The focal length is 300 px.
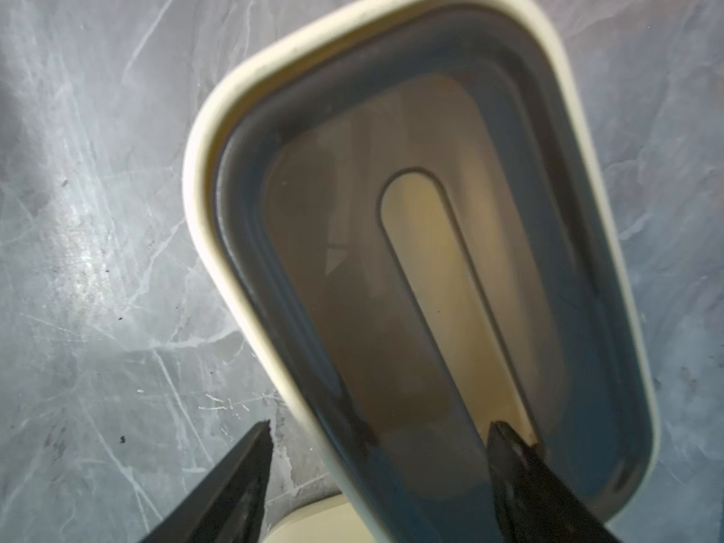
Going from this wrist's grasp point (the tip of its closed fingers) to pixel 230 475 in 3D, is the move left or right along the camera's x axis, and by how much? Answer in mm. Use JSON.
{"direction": "left", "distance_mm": 37}

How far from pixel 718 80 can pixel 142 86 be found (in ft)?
1.042

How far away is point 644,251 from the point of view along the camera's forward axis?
18.8cm

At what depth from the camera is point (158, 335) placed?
0.508ft

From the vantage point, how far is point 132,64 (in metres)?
0.132

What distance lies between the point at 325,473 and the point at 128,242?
0.154 meters

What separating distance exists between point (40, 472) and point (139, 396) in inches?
2.23

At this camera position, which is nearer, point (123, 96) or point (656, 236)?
point (123, 96)

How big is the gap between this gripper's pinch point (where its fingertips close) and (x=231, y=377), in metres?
0.101

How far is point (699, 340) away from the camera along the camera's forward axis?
0.211 meters

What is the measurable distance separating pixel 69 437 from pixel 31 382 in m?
0.030

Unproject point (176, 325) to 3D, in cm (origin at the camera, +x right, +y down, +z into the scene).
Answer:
(-9.0, 2.4, 15.5)

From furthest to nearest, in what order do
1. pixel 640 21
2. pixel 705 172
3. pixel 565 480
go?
pixel 705 172 → pixel 640 21 → pixel 565 480

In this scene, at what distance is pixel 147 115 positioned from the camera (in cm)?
13.6

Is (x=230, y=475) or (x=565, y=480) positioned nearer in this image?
(x=230, y=475)

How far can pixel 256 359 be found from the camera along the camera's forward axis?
164 millimetres

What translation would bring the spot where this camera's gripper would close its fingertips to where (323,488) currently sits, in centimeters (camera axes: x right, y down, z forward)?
(-2.9, 7.1, 8.9)

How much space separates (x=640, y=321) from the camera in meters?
0.199

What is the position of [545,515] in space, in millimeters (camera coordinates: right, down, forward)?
(40, 49, 64)

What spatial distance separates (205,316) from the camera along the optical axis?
15.6cm

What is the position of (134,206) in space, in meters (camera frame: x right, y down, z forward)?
(-0.101, -0.027, 0.142)

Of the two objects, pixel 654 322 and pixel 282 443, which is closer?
pixel 282 443

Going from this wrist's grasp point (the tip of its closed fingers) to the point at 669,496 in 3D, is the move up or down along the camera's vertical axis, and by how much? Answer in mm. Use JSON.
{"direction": "down", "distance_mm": 124}

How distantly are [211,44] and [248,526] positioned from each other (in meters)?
0.165

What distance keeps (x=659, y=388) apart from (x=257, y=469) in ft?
0.929

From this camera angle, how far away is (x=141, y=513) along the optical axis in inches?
6.76

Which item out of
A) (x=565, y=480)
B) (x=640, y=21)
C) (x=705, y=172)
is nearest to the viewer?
(x=565, y=480)
